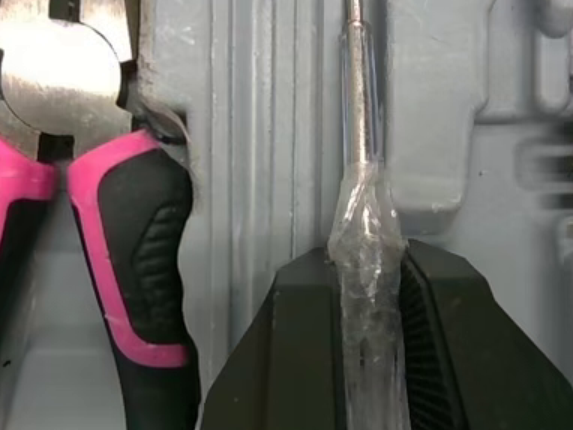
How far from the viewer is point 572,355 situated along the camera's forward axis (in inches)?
4.25

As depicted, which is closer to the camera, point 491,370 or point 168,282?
point 491,370

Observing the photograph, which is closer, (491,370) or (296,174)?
(491,370)

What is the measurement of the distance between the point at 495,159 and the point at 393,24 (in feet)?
0.110

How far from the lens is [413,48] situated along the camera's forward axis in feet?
0.353

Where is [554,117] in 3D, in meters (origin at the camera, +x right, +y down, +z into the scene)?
(0.052, -0.019, 0.111)

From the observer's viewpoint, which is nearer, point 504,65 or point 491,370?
point 491,370

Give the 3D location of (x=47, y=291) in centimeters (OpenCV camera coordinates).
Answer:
(-4.6, 1.5, 11.8)

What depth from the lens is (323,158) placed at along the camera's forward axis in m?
0.108

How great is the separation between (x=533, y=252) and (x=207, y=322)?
64 mm

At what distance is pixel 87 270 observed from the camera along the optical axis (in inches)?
4.65

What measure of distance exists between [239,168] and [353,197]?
23 mm

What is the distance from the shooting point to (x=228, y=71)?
0.110m

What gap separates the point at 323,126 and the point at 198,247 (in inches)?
1.26

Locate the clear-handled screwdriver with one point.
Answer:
(353, 108)

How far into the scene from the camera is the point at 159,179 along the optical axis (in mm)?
109

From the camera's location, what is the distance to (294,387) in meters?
0.064

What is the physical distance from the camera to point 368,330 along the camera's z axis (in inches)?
3.77
